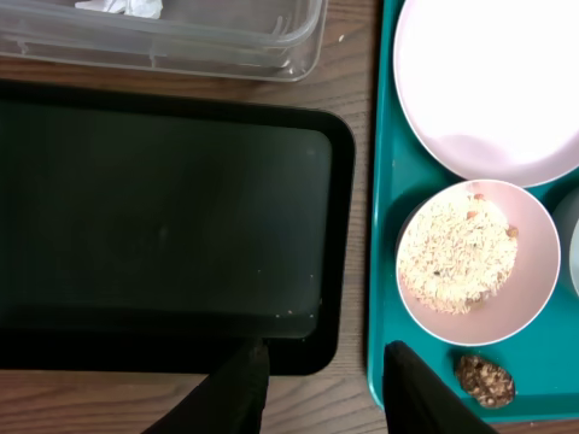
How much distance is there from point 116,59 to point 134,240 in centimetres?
12.9

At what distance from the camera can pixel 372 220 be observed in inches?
11.49

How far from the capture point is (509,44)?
28.2 centimetres

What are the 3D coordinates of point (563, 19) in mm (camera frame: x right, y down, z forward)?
(207, -149, 275)

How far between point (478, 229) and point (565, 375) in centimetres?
17.0

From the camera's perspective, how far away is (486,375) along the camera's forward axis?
0.969 ft

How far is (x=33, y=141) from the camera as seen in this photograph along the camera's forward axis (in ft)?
0.96

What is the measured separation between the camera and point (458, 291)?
296 mm

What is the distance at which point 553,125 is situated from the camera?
0.29 metres

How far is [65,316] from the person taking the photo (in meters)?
0.31

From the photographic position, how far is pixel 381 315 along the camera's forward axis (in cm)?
31.3

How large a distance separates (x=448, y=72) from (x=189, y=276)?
249 millimetres

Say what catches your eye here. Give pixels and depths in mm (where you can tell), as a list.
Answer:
- white tissue [121,9]
- black tray [157,206]: 300 mm
- teal tray [380,300]: 309 mm

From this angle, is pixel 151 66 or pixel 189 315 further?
pixel 189 315

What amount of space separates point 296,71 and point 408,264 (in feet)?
0.55

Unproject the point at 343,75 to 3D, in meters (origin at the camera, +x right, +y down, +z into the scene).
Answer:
(0.041, -0.106, 0.291)
